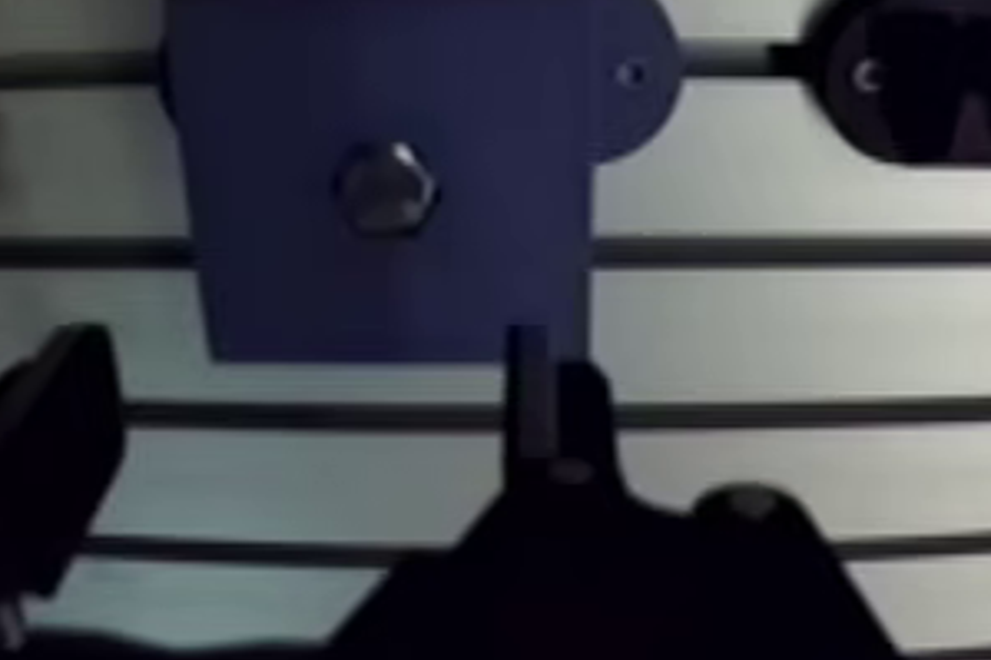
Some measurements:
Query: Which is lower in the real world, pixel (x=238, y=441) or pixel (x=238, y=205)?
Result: Pixel (x=238, y=441)
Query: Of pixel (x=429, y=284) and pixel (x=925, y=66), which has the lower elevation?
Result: Pixel (x=925, y=66)
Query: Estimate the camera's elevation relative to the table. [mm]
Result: About 275mm
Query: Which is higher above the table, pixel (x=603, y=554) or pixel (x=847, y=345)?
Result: Pixel (x=603, y=554)
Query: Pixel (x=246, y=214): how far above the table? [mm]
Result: About 71mm
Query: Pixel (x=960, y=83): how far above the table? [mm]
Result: About 32mm
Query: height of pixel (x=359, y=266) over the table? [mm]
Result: About 71mm
